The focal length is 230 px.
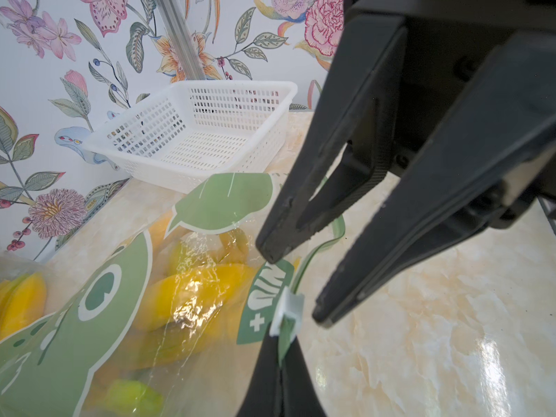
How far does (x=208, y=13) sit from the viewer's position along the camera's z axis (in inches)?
22.30

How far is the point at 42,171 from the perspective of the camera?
40.6cm

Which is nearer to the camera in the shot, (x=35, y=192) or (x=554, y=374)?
(x=554, y=374)

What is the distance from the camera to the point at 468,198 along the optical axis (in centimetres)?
5.5

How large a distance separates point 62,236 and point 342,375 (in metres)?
0.526

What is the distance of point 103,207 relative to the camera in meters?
0.468

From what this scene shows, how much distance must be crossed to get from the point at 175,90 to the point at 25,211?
359mm

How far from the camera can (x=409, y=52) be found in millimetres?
72

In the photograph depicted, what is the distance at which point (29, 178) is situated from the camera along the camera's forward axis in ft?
1.287

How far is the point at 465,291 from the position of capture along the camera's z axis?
25.0 cm

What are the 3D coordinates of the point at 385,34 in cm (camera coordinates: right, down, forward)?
(3.2, -4.8, 6.7)

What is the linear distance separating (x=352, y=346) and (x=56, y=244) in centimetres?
53.0

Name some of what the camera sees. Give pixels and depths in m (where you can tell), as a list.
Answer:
- green zip strip (287, 334): 0.084 m
- bag (59, 343)

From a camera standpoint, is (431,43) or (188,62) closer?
(431,43)

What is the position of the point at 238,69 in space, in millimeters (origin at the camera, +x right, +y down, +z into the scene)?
(-106, -355, 633)

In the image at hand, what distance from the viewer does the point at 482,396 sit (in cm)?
19.8

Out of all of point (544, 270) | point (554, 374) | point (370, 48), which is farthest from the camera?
point (544, 270)

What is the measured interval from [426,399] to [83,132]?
0.634 m
